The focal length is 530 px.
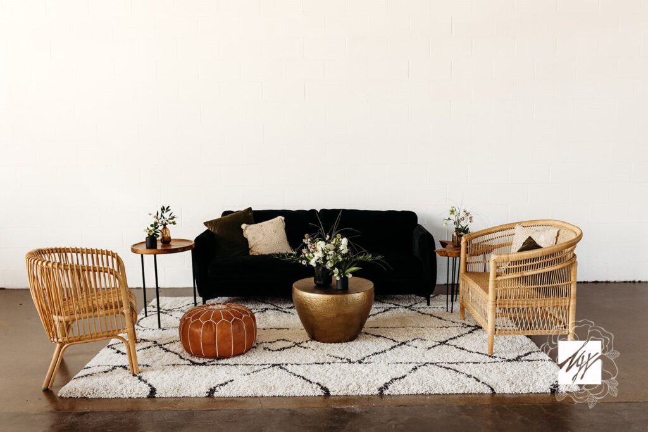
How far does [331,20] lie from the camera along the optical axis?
5449 millimetres

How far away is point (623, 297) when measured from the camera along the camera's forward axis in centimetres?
512

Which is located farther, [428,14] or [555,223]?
[428,14]

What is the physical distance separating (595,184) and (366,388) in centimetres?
388

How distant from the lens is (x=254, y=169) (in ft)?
18.5

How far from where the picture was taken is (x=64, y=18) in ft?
17.7

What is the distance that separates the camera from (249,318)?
3680mm

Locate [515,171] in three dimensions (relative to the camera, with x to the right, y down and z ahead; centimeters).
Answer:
(203, -47, 564)

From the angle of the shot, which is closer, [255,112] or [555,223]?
[555,223]

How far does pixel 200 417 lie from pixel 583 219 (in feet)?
15.0

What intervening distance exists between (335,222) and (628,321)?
2.71m

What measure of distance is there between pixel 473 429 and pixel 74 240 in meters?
4.62

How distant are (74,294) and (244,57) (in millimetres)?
3203

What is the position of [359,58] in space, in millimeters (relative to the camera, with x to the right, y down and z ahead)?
(369, -1627, 5504)

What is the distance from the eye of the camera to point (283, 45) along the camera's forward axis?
5.48 metres

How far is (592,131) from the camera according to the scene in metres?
5.60

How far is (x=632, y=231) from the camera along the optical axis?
5727mm

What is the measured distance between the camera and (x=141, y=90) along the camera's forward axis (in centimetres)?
552

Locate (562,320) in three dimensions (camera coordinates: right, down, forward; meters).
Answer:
(1.65, 0.72, 3.68)

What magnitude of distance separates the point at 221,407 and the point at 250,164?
3131mm
